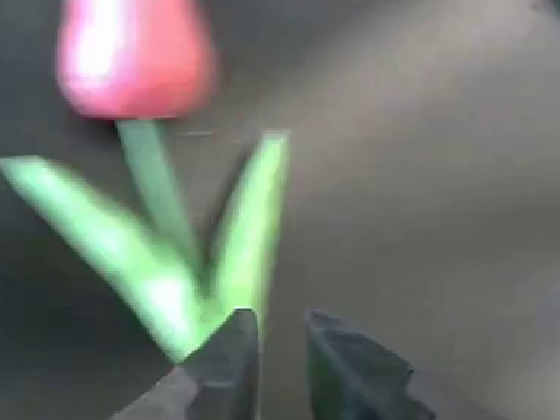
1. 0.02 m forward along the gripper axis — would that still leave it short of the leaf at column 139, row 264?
Yes
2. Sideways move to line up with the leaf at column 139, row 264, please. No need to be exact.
Probably 0.04 m to the left.
